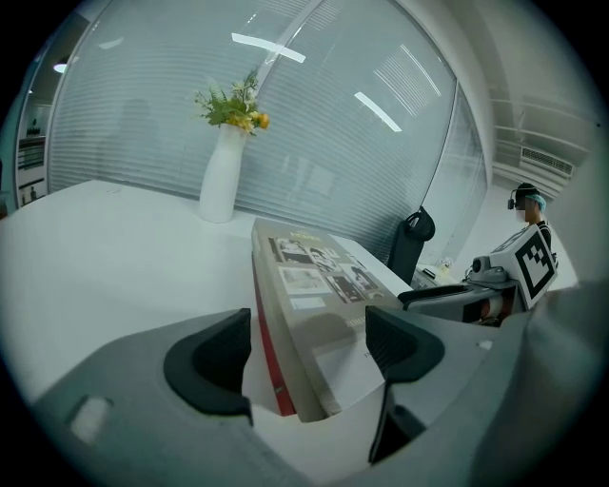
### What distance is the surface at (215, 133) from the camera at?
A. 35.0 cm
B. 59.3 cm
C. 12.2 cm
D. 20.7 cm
A. 35.0 cm

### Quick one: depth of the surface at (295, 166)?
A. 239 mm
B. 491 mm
B. 491 mm

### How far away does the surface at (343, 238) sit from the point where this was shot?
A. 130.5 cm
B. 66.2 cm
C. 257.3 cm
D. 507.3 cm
B. 66.2 cm

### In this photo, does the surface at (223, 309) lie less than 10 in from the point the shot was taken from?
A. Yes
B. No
A. Yes

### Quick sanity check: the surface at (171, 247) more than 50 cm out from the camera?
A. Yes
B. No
B. No

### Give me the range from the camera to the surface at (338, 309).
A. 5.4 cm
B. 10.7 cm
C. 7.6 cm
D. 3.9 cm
B. 10.7 cm

